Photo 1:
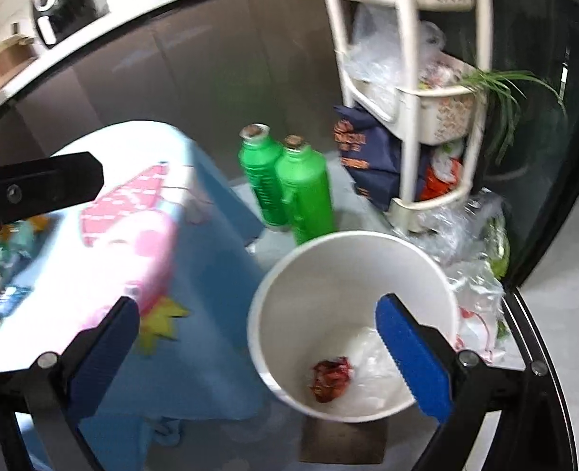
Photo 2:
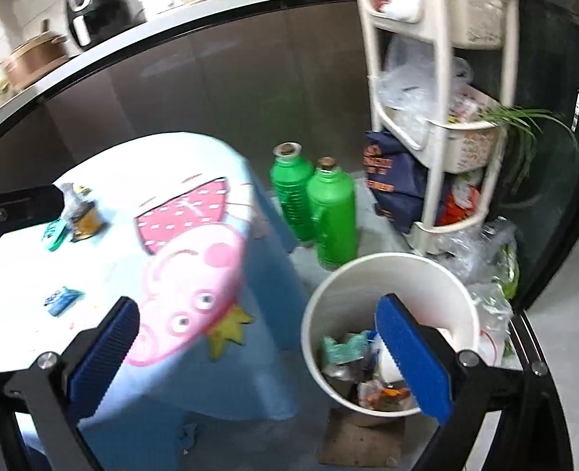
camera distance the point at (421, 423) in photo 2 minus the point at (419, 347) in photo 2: 440 mm
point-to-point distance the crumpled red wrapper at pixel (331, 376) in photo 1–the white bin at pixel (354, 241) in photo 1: 214 mm
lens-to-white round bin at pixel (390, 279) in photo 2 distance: 372 mm
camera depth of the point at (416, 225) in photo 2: 713 mm
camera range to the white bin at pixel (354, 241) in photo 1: 322 mm
